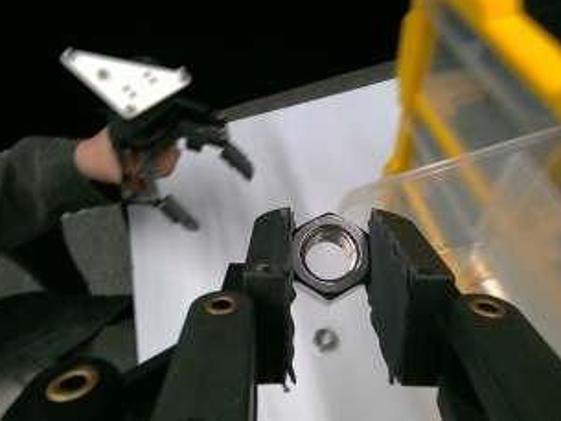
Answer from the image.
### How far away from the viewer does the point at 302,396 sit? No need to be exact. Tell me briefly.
Estimated at 387 millimetres.

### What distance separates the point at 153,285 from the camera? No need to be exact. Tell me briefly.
The camera is 468 millimetres from the point at 153,285.

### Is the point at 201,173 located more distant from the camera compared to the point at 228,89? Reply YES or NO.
NO

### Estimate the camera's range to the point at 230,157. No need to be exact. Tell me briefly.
I'd estimate 391 millimetres.

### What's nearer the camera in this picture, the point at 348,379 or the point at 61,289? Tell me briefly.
The point at 348,379, I think.

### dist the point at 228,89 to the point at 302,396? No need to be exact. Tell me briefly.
About 1080 millimetres.

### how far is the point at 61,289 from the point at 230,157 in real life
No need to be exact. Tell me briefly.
The distance is about 418 millimetres.

